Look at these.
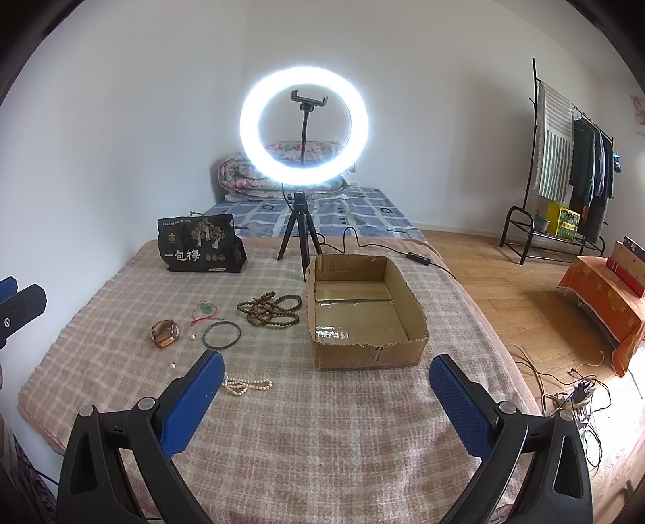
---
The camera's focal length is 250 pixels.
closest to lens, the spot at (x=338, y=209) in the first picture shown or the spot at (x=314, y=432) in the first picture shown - The spot at (x=314, y=432) in the first picture shown.
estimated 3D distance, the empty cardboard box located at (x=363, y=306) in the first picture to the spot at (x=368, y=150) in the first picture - 153.3 centimetres.
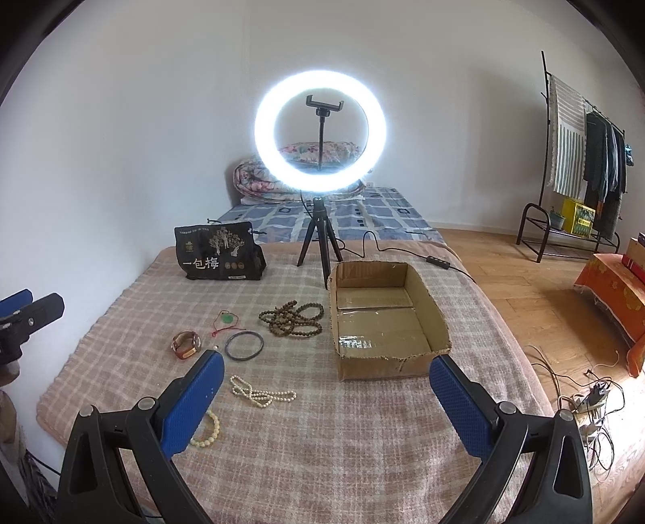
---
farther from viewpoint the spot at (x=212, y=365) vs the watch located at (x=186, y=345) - The watch located at (x=186, y=345).
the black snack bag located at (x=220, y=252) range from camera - 57.9 centimetres.
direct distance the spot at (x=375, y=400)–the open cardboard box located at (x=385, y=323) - 16.2 centimetres.
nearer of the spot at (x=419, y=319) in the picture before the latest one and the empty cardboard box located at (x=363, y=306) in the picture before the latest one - The spot at (x=419, y=319) in the picture before the latest one.
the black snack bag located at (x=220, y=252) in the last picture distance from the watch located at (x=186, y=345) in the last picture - 25.8 centimetres.
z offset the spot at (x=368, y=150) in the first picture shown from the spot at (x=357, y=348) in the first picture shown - 130.7 centimetres.
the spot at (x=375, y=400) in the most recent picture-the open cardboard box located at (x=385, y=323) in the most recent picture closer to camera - The spot at (x=375, y=400) in the most recent picture.
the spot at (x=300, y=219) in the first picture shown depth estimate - 55.3 centimetres.
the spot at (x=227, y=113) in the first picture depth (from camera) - 123.5 centimetres.
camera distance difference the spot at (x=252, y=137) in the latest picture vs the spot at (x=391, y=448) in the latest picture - 127.2 centimetres.
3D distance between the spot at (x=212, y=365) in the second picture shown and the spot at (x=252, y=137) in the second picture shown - 183.6 centimetres.
